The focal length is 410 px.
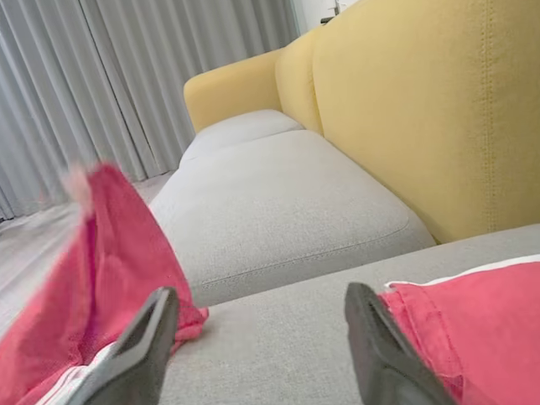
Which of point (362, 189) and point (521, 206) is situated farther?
point (362, 189)

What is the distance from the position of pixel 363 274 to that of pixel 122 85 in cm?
345.2

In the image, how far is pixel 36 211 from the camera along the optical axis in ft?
11.81

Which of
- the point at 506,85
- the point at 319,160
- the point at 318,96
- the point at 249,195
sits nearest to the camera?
the point at 506,85

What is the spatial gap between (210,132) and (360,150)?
1438 millimetres

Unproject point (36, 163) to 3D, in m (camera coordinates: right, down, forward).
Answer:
(-1.990, -0.334, 3.532)

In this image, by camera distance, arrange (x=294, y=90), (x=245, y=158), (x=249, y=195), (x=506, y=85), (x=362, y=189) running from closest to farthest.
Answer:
(x=506, y=85) → (x=362, y=189) → (x=249, y=195) → (x=245, y=158) → (x=294, y=90)

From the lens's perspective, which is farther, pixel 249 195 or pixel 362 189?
pixel 249 195

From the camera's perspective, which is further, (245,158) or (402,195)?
(245,158)

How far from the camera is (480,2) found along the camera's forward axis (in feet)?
1.65

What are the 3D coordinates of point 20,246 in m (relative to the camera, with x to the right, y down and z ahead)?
(-1.581, 0.272, 2.547)

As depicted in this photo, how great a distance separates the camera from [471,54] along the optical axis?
0.52 meters

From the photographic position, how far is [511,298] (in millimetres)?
244

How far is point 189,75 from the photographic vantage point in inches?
137.28

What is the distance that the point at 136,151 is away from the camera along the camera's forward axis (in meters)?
3.59

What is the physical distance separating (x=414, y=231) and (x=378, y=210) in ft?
0.20

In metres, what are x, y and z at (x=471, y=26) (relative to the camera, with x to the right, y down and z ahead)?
(0.232, -0.201, 0.513)

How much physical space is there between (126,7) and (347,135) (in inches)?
111.71

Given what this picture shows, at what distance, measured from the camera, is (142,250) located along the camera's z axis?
1.175 feet

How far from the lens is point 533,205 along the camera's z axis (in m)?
0.54

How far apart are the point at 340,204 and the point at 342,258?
12.6cm

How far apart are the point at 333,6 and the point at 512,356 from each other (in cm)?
225.6

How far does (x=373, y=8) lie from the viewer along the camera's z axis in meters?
0.85
